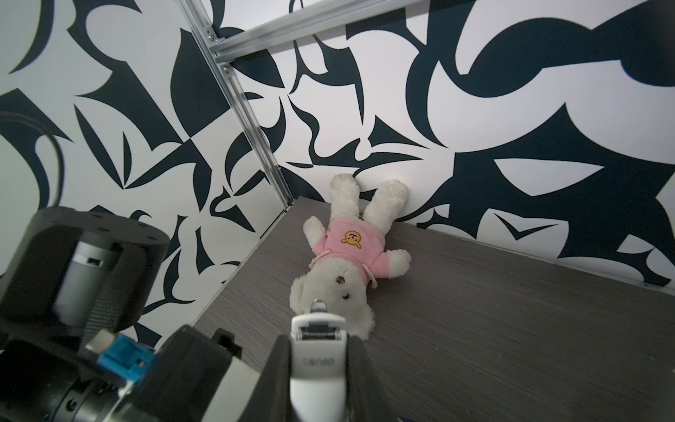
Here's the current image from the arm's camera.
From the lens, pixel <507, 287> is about 39.9 centimeters away.
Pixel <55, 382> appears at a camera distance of 14.6 centimeters.
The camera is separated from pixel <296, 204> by 72.7 centimeters.
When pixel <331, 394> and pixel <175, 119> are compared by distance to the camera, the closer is pixel <331, 394>.
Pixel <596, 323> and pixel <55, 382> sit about 58.7 centimeters from each other.
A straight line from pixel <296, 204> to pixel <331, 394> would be 66.4 centimeters long.
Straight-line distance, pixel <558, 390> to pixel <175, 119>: 76.7 centimeters.
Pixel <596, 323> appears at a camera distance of 33.5 centimeters.
